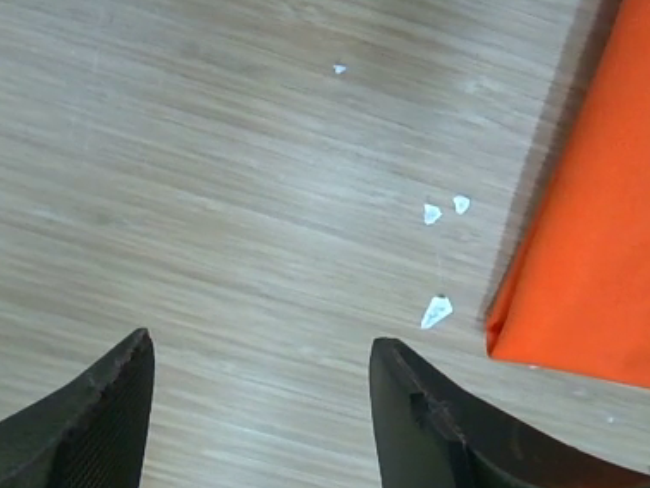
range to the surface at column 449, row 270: 24.7cm
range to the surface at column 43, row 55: 21.2cm
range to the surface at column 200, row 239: 24.4cm
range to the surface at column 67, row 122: 22.3cm
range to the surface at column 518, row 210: 23.5cm
